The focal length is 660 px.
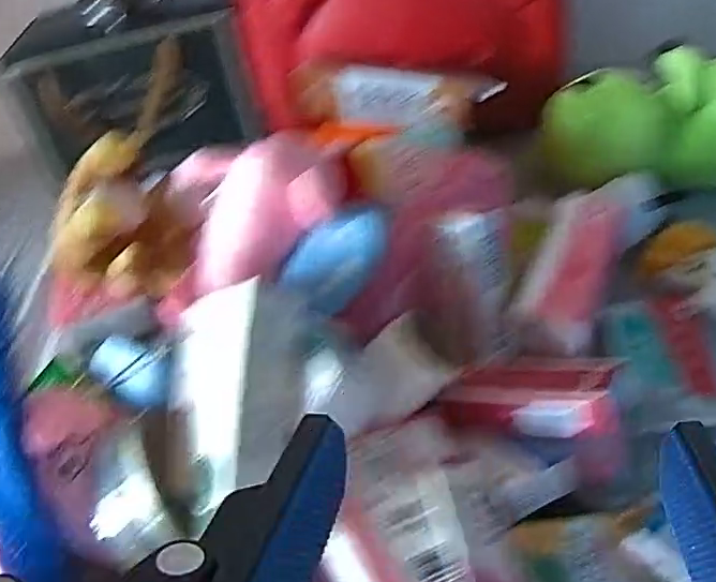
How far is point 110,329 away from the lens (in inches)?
19.02

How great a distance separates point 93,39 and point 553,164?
0.446 metres

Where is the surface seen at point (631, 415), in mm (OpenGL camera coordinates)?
(173, -82, -392)

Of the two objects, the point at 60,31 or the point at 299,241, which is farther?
the point at 60,31

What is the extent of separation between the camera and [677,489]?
0.099m

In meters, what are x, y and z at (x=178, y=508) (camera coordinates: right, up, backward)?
(-0.095, -0.109, -0.315)

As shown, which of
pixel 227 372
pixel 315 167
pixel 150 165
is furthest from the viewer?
pixel 150 165

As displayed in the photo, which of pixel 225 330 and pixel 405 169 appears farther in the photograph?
pixel 405 169

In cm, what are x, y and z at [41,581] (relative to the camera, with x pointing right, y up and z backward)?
(-17.7, -15.3, -30.1)

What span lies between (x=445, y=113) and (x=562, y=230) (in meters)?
0.152

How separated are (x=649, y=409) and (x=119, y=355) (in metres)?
0.361

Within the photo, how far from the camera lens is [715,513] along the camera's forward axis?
8.2cm

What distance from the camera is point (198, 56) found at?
0.581 meters

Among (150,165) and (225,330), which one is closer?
(225,330)

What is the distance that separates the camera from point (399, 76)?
50.5cm

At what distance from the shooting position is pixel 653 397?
0.396 m

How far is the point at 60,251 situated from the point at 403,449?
0.961 ft

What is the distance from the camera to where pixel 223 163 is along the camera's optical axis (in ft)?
1.252

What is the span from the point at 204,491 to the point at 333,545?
0.067 meters

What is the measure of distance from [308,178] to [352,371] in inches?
4.34

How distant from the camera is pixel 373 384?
0.335m

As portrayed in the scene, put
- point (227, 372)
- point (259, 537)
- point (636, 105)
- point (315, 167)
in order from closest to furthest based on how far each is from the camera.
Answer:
point (259, 537), point (227, 372), point (315, 167), point (636, 105)

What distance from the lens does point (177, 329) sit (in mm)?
370
